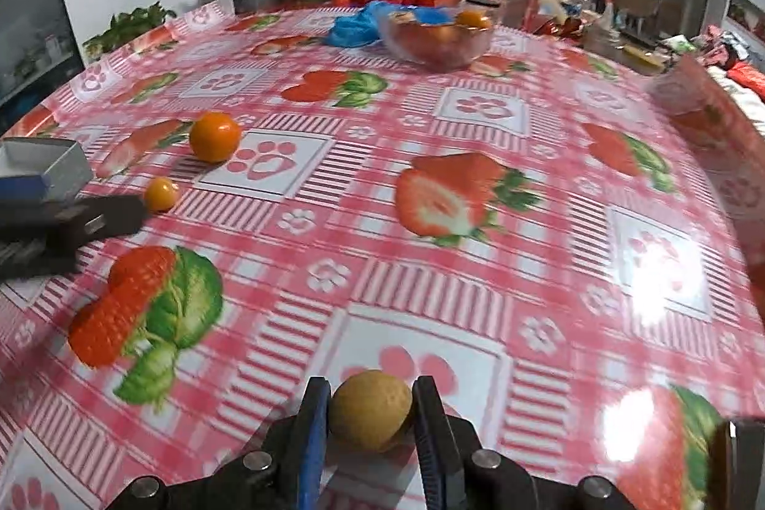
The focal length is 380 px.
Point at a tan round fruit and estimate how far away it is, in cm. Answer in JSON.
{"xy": [372, 402], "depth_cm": 10.5}
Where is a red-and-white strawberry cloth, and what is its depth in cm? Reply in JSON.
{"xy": [601, 314], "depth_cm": 15.2}
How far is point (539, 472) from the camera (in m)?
0.114
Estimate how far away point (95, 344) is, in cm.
14.7
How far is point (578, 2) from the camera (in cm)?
93.9
